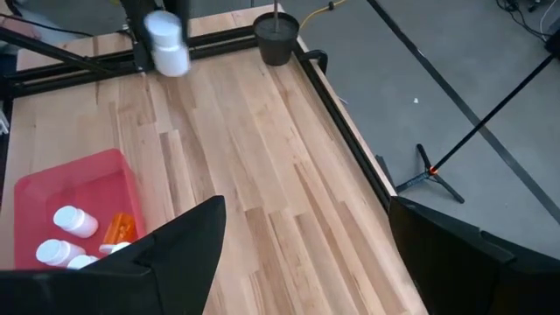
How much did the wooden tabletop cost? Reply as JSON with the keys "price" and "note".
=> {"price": null, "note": "The photo does not show what the tabletop cost, so I can't tell."}
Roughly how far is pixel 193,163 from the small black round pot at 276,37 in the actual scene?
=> 0.38 m
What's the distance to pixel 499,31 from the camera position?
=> 2.36 m
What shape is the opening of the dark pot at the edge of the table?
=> The opening of the pot is round.
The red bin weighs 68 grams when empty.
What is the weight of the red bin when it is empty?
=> The red bin weighs 68 grams when empty.
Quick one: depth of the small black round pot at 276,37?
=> 0.72 m
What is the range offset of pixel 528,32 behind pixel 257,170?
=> 1.74 m
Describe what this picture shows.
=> A wooden tabletop seen from above, with a red bin of white and orange bottles on the left, a dark pot at the far edge, another white bottle near the top, and a grey floor beyond the table.
